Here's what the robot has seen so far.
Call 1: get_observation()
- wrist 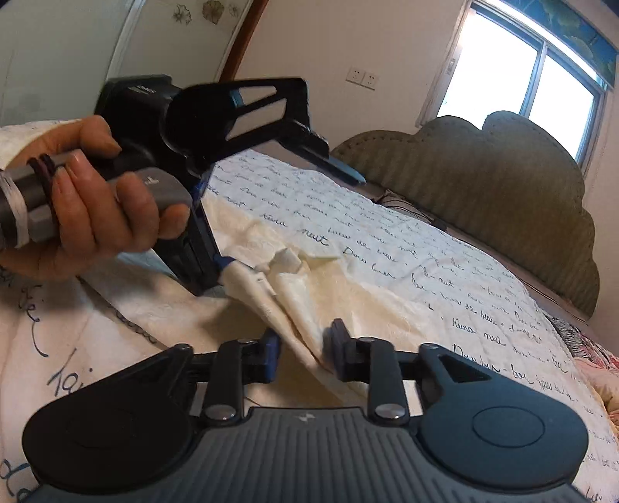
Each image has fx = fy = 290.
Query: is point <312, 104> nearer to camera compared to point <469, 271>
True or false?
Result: false
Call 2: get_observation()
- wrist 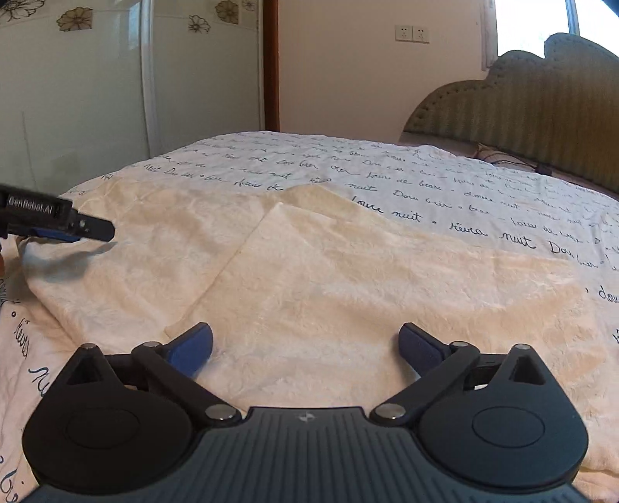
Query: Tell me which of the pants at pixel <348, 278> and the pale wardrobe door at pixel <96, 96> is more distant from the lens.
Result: pale wardrobe door
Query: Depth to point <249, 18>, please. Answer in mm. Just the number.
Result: 1107
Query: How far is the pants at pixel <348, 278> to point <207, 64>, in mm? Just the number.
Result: 1287
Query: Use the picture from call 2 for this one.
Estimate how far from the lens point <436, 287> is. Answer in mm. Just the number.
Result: 174
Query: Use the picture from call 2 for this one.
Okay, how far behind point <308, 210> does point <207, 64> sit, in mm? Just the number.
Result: 765
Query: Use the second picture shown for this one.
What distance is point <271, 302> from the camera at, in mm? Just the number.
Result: 166
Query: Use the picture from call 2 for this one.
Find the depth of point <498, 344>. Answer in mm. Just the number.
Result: 133
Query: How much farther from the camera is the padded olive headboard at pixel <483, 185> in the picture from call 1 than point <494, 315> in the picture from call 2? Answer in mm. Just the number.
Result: 1150
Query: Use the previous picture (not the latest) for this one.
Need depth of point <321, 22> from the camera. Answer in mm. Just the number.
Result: 1253
